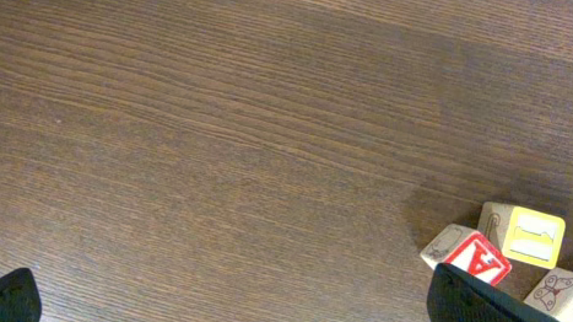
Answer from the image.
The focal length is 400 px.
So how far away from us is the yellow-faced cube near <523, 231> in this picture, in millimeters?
About 227 mm.
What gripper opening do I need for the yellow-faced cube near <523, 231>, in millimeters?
About 29 mm.
